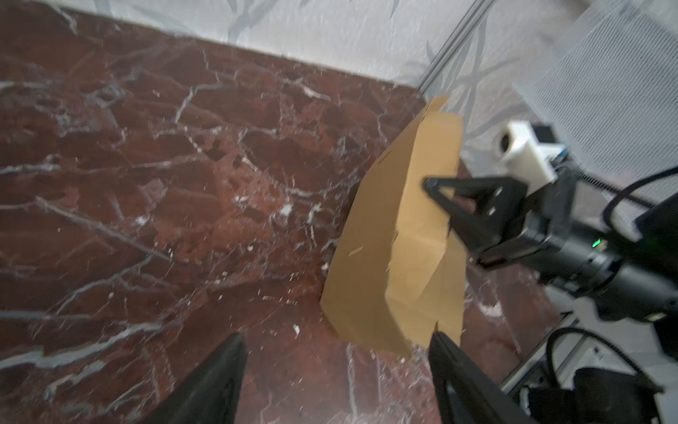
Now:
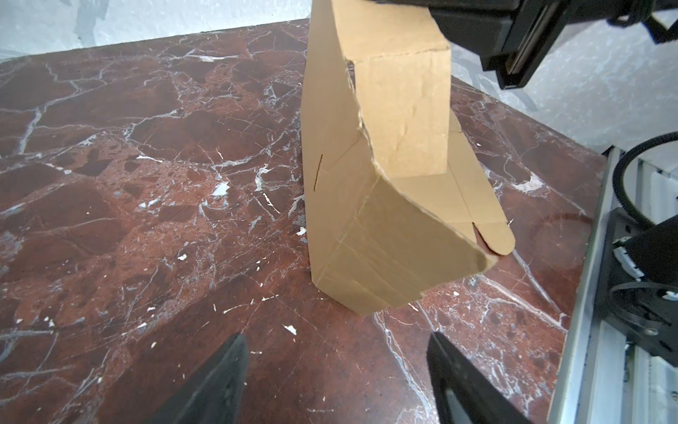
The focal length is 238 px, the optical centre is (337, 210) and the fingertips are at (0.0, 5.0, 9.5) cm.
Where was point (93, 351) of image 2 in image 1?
[188, 284]
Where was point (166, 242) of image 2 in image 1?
[243, 233]
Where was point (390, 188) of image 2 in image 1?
[386, 306]
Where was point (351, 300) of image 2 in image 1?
[339, 328]
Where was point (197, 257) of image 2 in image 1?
[258, 253]
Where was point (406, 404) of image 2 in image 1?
[344, 409]
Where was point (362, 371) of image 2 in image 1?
[327, 377]
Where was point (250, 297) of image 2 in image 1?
[280, 296]
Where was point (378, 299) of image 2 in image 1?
[355, 336]
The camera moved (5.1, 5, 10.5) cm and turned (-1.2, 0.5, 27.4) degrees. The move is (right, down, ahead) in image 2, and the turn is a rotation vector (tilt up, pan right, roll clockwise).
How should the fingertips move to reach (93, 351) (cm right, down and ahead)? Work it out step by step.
In image 1: (188, 284)
Lens distortion: small
Without the rotation = (188, 284) rotated by (1.2, -0.5, -27.4) degrees = (236, 339)
Disparity in x = 236 - 93 = 143 px
Pixels from centre = 236 - 337 = -101 px
Depth = (focal length * move right - pixels from centre * move ahead) / disparity = (238 * 5.1 - (-101) * 10.5) / 143 = (1213.8 - (-1060.5)) / 143 = 2274.3 / 143 = 15.9 cm
Right of the camera ≈ -16.4 cm
Down from the camera ≈ 8.9 cm
Offset = (right, down, depth) - fingertips = (-16.4, 8.9, 15.9) - (0.0, 5.0, 9.5) = (-16.4, 3.9, 6.4) cm
Between the fingers? no
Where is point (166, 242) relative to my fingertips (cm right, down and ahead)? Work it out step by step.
In image 1: (243, 233)
Lens distortion: small
Without the rotation = (243, 233) rotated by (1.2, -0.5, -27.4) degrees = (261, 269)
Disparity in x = 261 - 166 = 95 px
Pixels from centre = 261 - 337 = -76 px
Depth = (focal length * move right - pixels from centre * move ahead) / disparity = (238 * 5.1 - (-76) * 10.5) / 95 = (1213.8 - (-798)) / 95 = 2011.8 / 95 = 21.2 cm
Right of the camera ≈ -15.3 cm
Down from the camera ≈ 2.7 cm
Offset = (right, down, depth) - fingertips = (-15.3, 2.7, 21.2) - (0.0, 5.0, 9.5) = (-15.3, -2.3, 11.7) cm
Between the fingers? no
